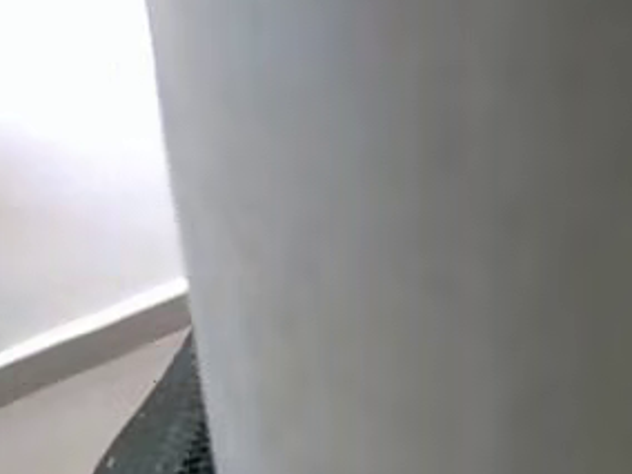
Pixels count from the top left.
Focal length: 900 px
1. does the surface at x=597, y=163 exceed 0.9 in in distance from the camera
yep
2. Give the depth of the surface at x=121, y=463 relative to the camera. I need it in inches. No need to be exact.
3 in
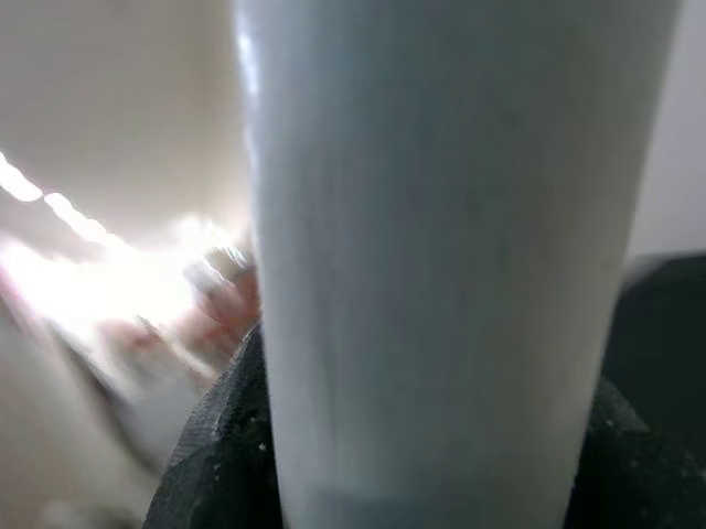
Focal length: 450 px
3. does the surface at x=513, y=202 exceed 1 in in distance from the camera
yep
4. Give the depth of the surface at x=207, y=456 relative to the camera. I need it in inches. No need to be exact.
2 in
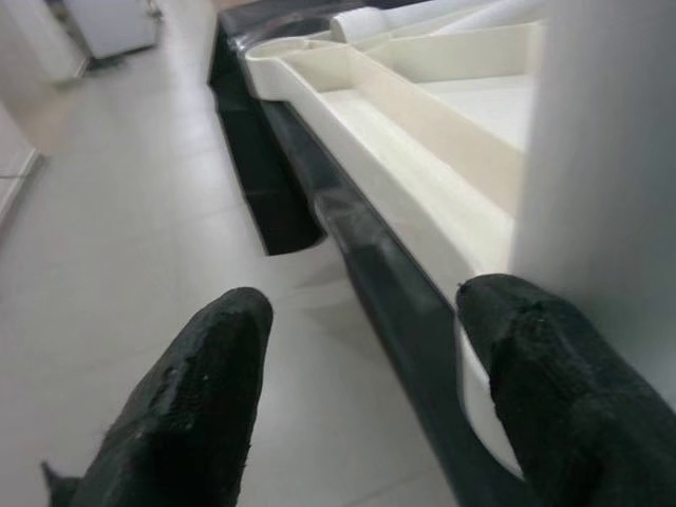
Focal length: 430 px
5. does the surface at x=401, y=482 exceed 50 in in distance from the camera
nope
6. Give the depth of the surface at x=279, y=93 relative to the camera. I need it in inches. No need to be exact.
12 in
